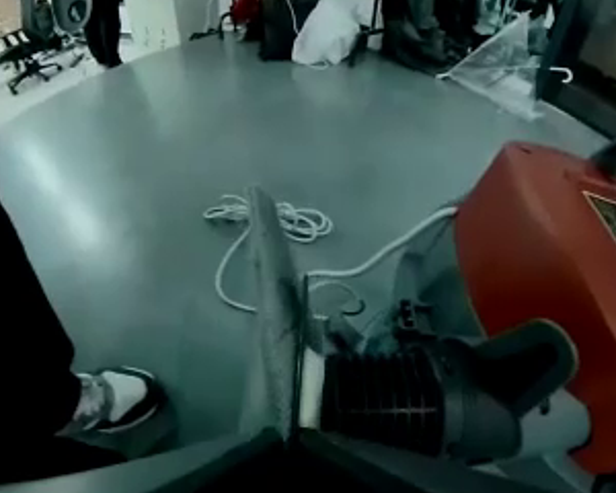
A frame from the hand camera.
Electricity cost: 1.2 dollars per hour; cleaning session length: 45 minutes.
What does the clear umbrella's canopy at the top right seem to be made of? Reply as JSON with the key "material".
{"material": "plastic"}

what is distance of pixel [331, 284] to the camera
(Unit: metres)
about 0.648 metres

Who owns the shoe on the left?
Can't tell from the photo.

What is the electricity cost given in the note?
The electricity cost is 1.2 dollars per hour.

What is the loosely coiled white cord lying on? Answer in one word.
Floor

